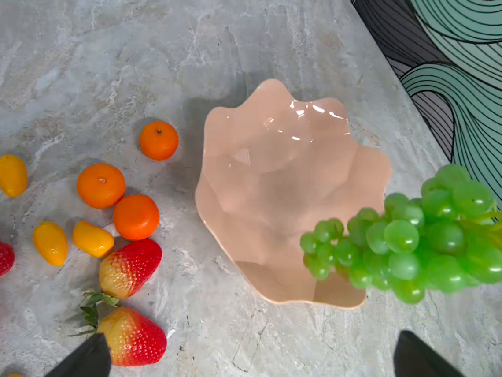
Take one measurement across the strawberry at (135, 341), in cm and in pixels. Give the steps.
Actual span ≈ 5.1 cm
Edge pixels: (118, 309), (147, 364)
Span in pixels = √((147 - 118)² + (364 - 309)²) = 62 px
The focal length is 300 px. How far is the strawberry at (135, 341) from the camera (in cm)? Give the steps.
Distance from the camera = focal length × actual span / span in pixels = 300 × 5.1 / 62 = 24.7 cm
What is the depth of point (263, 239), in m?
0.34
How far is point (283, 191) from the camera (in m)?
0.39
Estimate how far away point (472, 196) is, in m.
0.17
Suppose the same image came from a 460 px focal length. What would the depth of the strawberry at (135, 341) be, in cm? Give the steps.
Distance from the camera = focal length × actual span / span in pixels = 460 × 5.1 / 62 = 37.8 cm
